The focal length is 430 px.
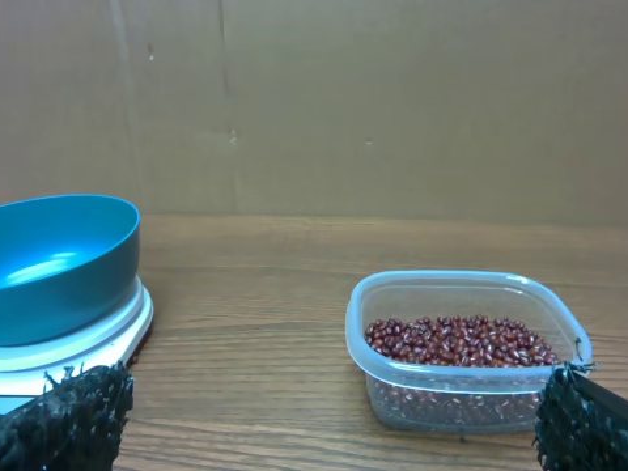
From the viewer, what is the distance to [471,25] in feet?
1.651

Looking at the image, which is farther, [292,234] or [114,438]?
[292,234]

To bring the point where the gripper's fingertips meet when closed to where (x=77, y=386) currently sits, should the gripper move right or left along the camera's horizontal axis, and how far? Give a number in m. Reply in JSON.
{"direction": "left", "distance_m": 0.048}

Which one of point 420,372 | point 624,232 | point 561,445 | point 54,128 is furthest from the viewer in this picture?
point 54,128

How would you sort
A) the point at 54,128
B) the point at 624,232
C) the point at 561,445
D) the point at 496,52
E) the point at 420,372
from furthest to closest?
the point at 54,128, the point at 624,232, the point at 496,52, the point at 420,372, the point at 561,445

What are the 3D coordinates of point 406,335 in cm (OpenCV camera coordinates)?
(7.3, 7.9, 33.1)

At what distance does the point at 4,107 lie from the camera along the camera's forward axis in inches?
24.30

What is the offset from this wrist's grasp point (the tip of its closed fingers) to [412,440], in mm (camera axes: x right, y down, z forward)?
(63, 107, 194)

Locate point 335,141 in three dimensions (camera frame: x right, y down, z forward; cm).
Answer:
(3.1, -12.9, 58.6)

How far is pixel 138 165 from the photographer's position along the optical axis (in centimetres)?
63.4

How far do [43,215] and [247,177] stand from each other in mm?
268

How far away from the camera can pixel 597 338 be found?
375 millimetres

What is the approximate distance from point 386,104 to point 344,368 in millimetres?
356

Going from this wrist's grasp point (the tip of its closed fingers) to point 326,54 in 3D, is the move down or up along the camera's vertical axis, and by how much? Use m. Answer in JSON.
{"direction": "up", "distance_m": 0.265}

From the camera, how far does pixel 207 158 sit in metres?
0.617

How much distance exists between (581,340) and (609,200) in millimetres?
420

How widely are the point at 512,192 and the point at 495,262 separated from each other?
5.57 inches

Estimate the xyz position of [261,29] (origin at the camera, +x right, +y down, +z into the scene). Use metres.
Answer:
(-0.066, -0.259, 0.534)

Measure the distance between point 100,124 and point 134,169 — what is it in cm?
7.4

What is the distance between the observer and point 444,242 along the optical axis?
0.549 metres

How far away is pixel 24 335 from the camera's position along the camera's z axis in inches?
12.36

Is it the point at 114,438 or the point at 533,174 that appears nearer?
the point at 114,438

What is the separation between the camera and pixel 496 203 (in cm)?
59.9

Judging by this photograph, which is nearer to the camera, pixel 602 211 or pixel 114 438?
pixel 114 438

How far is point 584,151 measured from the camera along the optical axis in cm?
55.3

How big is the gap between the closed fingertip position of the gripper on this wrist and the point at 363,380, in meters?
0.261

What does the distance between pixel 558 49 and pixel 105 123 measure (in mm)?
608
